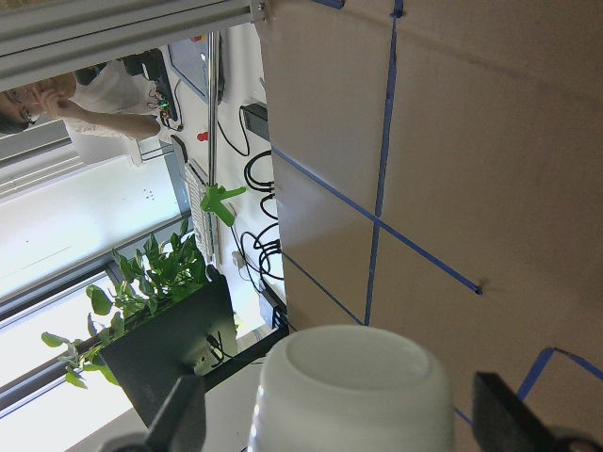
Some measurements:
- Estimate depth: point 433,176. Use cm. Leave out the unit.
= 45.9
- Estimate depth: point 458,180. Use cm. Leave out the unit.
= 43.4
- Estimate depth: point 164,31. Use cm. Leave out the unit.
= 47.7
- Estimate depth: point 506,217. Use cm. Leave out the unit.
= 40.9
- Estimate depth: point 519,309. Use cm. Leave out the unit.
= 44.7
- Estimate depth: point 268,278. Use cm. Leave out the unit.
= 113.6
